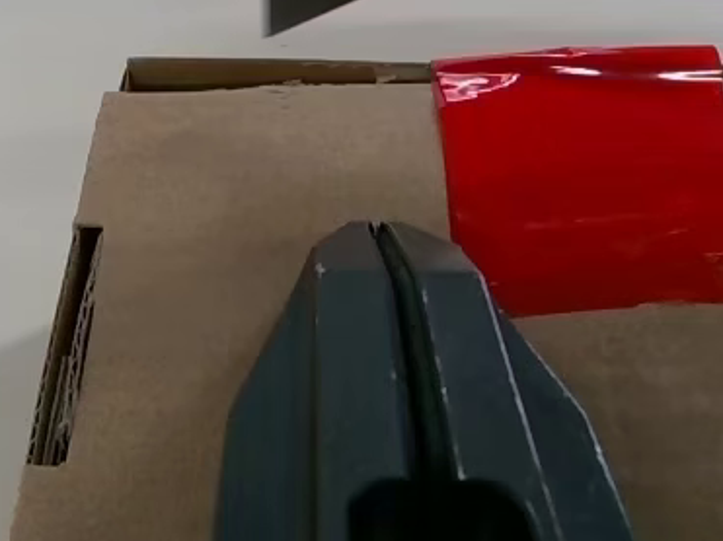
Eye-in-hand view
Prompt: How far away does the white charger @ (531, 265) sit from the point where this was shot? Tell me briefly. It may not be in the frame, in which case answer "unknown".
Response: unknown

